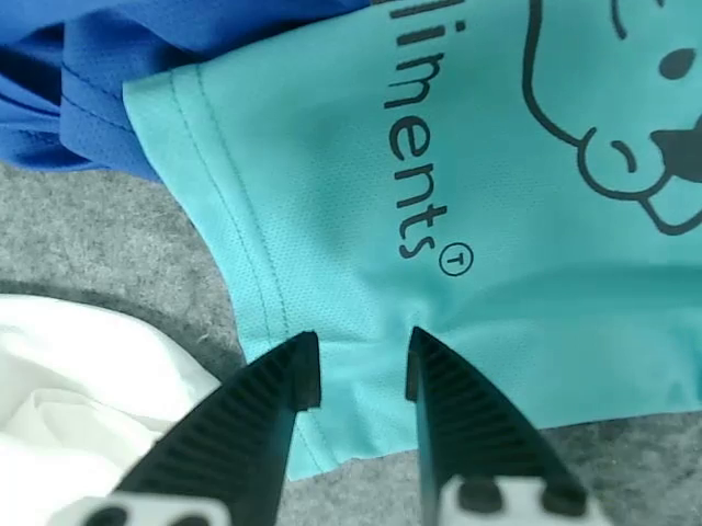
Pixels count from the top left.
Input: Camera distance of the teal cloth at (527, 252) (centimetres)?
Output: 16.5 cm
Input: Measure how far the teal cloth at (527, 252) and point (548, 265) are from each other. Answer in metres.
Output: 0.009 m
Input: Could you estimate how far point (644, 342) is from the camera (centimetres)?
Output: 17.2 cm
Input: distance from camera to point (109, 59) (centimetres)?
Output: 12.0 cm
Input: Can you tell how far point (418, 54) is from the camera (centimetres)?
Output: 13.5 cm
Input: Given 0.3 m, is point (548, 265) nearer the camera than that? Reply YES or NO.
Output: YES
